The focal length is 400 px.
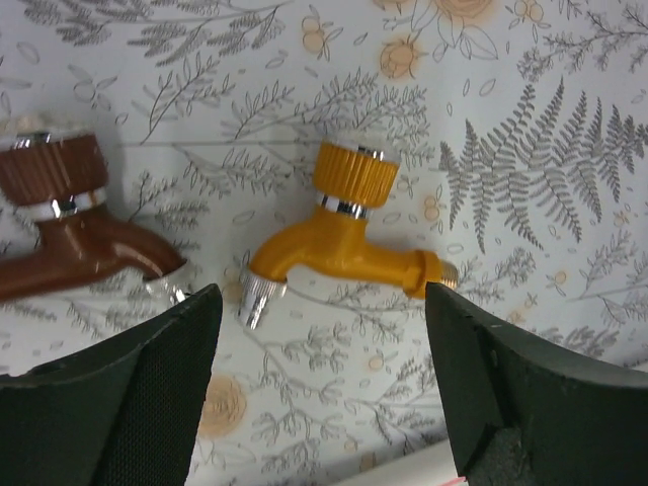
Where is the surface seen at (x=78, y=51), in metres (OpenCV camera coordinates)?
(-0.108, -0.083, 0.168)

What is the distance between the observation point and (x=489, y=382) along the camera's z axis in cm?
9.3

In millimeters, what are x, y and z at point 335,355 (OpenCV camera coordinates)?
(3, 64, 226)

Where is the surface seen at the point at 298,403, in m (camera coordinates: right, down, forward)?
(-0.018, 0.091, 0.226)

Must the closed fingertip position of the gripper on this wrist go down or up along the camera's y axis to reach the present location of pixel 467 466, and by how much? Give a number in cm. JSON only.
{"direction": "down", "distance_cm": 4.1}

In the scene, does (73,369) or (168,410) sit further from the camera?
(168,410)

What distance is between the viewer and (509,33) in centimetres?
21.7

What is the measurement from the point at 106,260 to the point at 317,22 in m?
0.146

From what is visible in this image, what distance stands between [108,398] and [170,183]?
13.4 cm

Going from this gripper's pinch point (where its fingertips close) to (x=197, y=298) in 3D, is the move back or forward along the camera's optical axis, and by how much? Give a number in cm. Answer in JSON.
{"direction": "back", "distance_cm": 2.0}

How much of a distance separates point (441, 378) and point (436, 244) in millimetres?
112

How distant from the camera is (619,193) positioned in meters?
0.257

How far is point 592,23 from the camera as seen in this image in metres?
0.229

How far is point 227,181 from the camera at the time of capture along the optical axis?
19.4 cm

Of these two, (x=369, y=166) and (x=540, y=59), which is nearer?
(x=369, y=166)

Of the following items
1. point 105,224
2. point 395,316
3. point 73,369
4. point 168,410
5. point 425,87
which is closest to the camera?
point 73,369

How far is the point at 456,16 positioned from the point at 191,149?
15.3 cm

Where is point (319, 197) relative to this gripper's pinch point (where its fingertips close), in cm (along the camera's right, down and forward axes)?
(-0.3, -4.1, 3.5)

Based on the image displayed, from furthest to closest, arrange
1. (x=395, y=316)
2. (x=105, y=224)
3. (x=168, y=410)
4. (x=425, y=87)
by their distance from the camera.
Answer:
(x=395, y=316) > (x=425, y=87) > (x=105, y=224) > (x=168, y=410)

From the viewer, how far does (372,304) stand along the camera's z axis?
22.6cm

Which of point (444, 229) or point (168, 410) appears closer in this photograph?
point (168, 410)

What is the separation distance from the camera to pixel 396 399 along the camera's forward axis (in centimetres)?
24.2

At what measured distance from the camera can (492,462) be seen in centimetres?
9.2

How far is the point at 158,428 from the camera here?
0.303 feet

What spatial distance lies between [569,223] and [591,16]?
0.121 m

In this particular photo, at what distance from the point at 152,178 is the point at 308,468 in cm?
18.6

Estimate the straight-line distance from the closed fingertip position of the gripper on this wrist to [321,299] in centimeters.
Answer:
6.9
